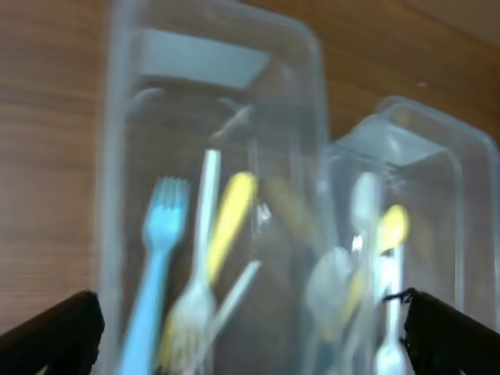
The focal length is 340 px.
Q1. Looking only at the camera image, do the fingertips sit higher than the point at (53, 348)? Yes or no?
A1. Yes

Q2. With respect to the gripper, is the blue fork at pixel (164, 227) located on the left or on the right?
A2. Left

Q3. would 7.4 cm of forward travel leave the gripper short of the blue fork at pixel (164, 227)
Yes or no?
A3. Yes

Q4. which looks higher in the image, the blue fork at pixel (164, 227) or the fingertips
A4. The blue fork at pixel (164, 227)

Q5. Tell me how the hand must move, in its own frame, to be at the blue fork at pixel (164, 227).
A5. Left: 7.2 cm, down: 7.2 cm, forward: 15.4 cm

